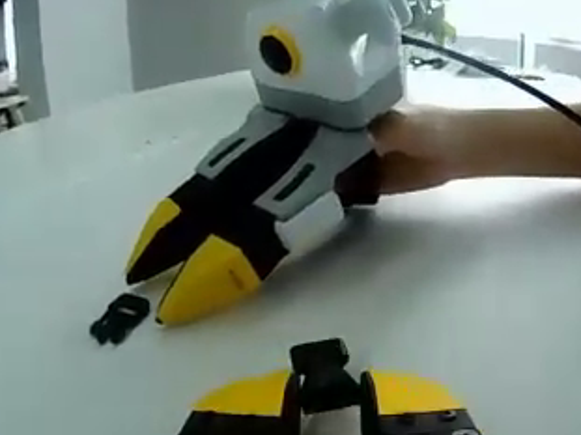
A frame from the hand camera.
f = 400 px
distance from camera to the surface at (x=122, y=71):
3.241 m
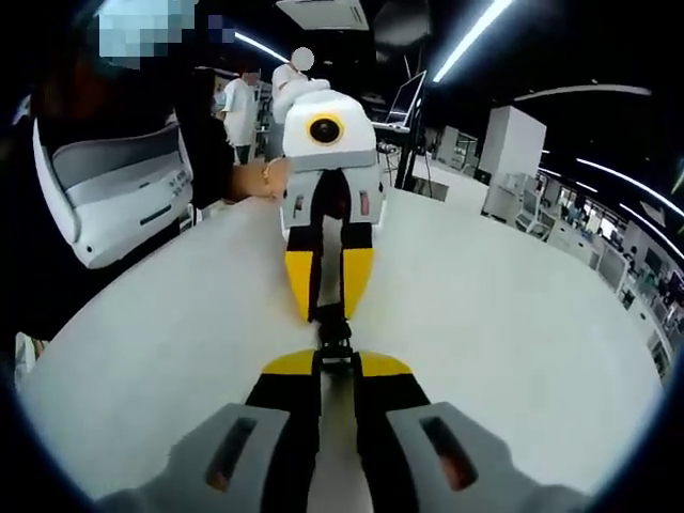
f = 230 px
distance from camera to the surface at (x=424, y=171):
1.886 m
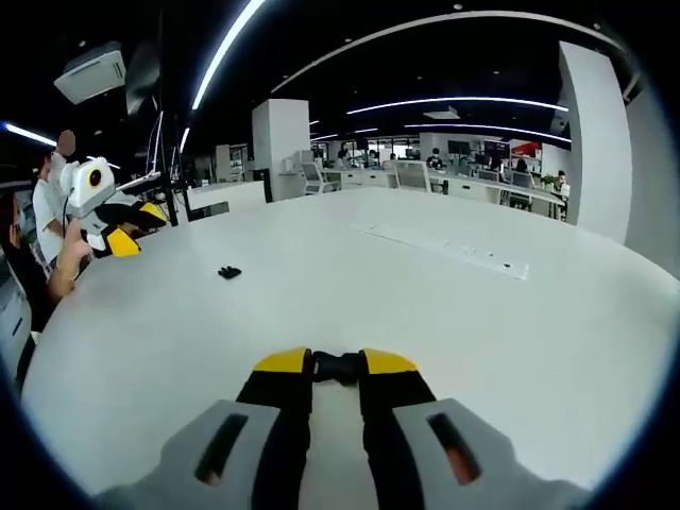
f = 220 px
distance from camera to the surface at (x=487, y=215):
0.516 m
